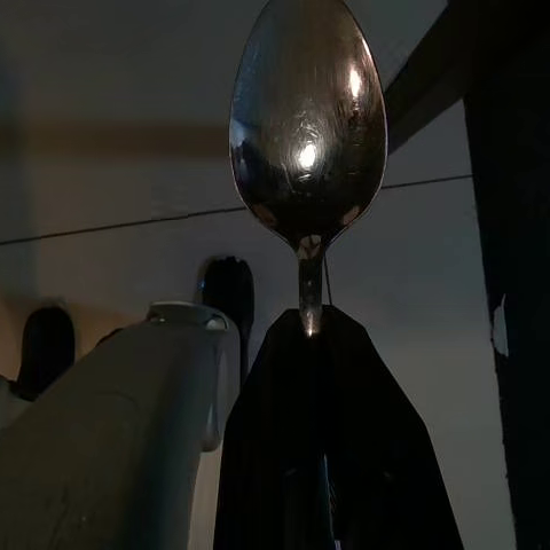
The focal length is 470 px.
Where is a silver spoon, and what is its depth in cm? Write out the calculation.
Pixel: (307, 127)
Edge pixels: (233, 168), (384, 168)
Size in pixels = 384 - 233 = 151 px
Actual size: about 3.5 cm
Distance from the camera = focal length * actual size / size in pixels = 470 * 3.5 / 151 = 10.9 cm
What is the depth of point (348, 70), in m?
0.100
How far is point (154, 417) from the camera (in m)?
0.163
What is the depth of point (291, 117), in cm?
10.4
